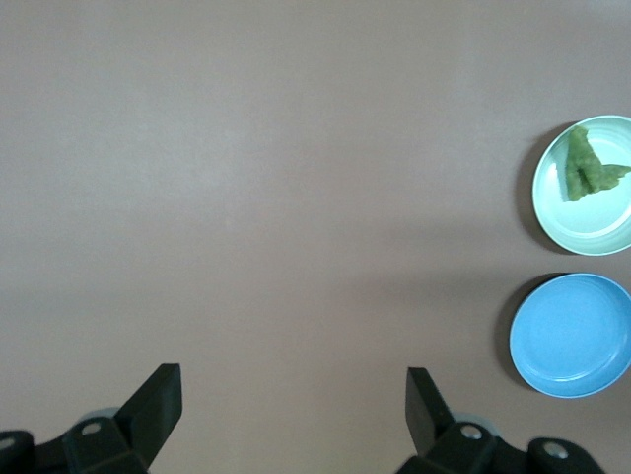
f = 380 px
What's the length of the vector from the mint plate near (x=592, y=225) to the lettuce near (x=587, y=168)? Roughly 8.9 centimeters in a straight line.
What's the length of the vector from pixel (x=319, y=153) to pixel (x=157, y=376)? Roughly 44.9 centimeters in a straight line.
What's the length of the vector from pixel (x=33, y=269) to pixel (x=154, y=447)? Roughly 57.5 centimeters in a straight line.
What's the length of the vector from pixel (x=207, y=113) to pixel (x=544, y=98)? Roughly 48.1 centimeters in a straight line.
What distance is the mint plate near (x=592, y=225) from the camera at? It's roughly 56.0 centimeters from the lens.
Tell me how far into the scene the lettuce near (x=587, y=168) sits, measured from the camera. 53.0 centimeters from the camera.
